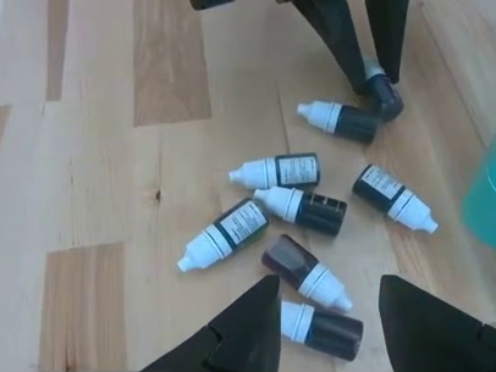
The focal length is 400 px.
If a visual-servo error is the bottle located at (378, 188)'s pixel position minus the white cap located at (296, 311)'s, does the x part of that error point right or left? Right
In which direction, leftward or rightward from the camera, would a sideways sweep of the white cap located at (296, 311) bring it into contact with the bottle located at (378, 188)? Rightward
